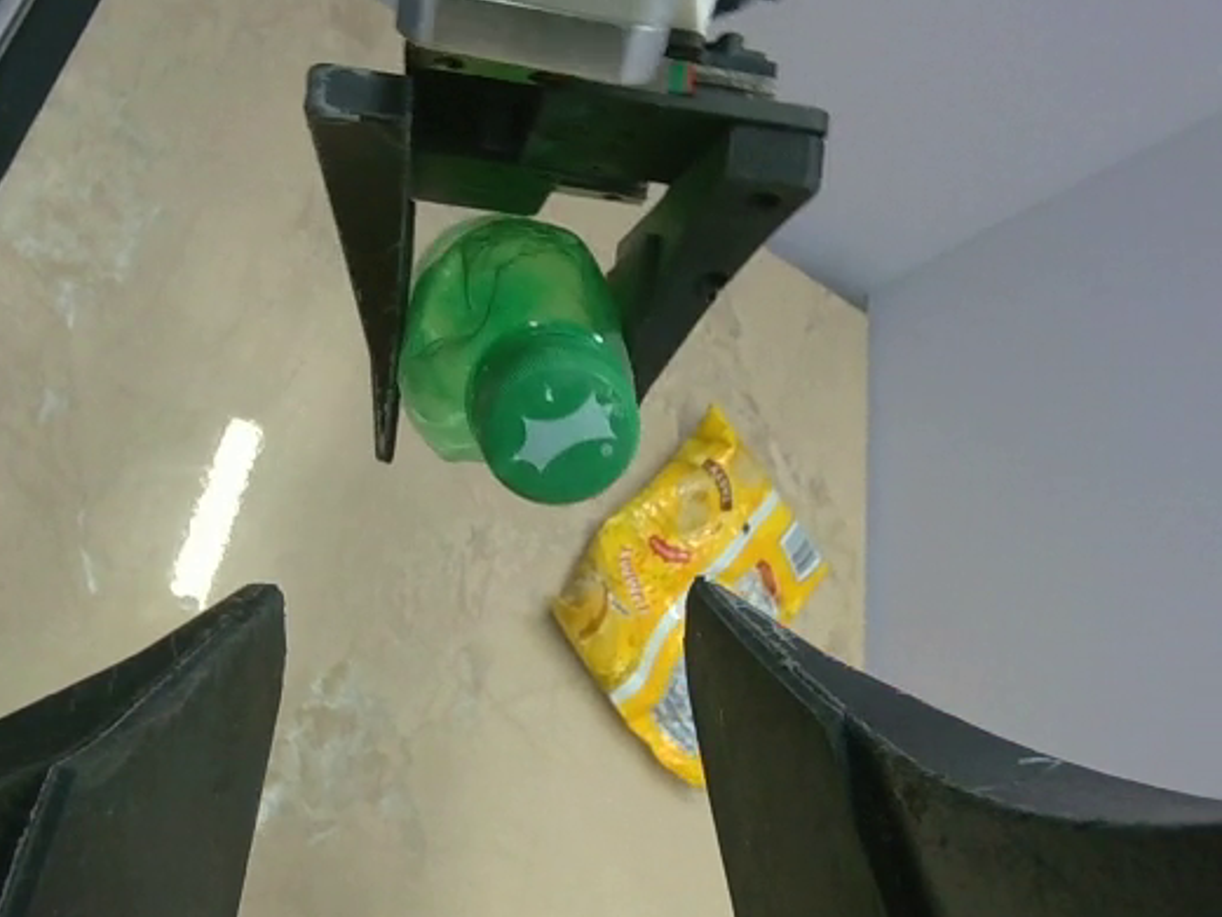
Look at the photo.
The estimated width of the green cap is 0.031 m.
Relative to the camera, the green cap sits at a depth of 0.164 m.
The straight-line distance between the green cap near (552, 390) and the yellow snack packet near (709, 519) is 0.521 m.
